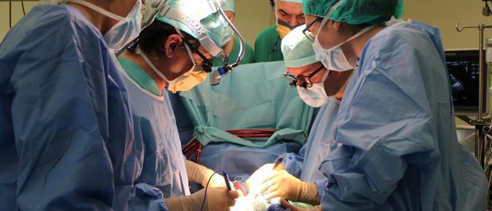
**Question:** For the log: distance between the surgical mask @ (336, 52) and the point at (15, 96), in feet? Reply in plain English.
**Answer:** That's roughly 3.1 ft.

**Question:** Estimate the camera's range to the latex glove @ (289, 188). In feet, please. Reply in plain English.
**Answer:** I'd say 7.7 ft.

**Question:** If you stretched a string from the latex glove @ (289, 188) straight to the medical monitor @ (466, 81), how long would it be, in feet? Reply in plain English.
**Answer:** Just about 5.2 ft.

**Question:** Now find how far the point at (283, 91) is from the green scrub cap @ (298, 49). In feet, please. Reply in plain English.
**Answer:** Roughly 1.2 ft in a straight line.

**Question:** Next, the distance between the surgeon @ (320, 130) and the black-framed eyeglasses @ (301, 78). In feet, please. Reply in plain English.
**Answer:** approx 0.6 ft

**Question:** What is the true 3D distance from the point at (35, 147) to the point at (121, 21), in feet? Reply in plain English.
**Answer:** They're about 1.4 ft apart.

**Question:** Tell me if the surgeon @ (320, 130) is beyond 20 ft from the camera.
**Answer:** No

